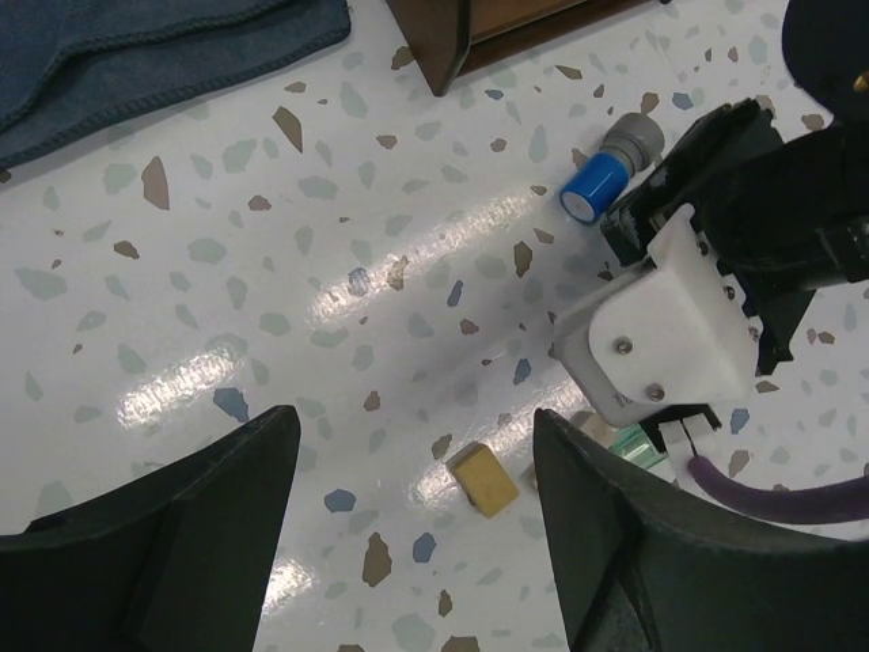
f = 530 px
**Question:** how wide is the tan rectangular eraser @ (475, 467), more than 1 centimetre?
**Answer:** Yes

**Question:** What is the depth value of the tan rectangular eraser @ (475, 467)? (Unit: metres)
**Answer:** 0.28 metres

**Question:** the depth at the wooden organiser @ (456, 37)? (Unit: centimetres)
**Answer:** 26 centimetres

